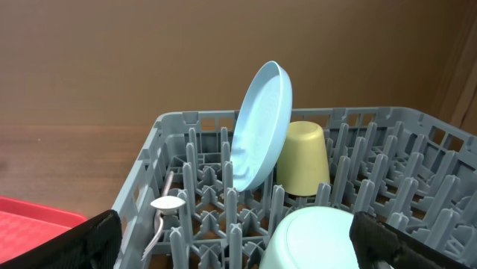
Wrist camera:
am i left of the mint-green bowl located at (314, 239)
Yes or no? Yes
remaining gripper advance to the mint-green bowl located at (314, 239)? 2.9 in
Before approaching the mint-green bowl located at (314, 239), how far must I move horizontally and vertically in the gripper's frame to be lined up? 2.5 in right, 3.5 in down
